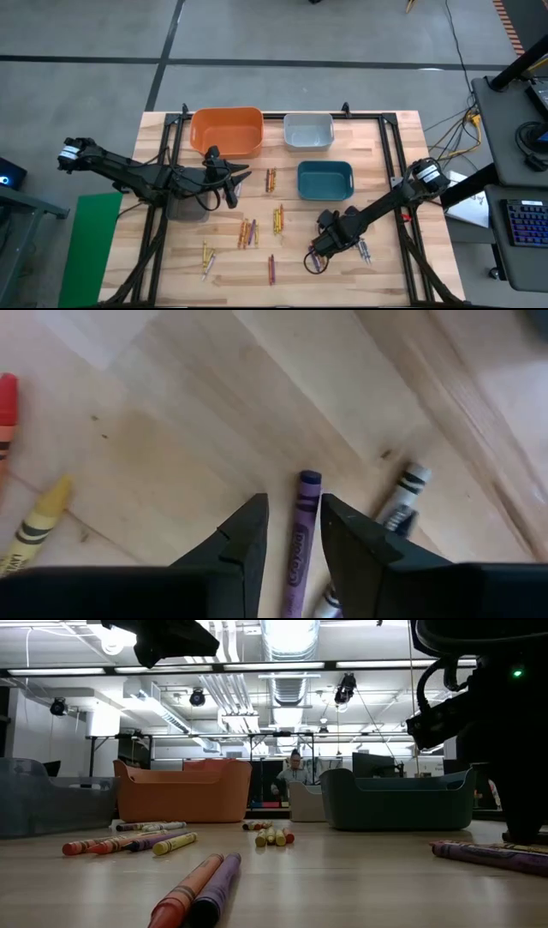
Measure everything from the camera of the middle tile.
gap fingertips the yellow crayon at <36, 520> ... 0.09 meters
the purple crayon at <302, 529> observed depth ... 0.11 meters
